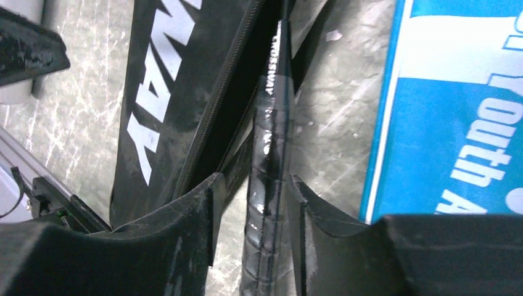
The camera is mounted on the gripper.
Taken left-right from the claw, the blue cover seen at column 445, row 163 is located 9.1 cm right.
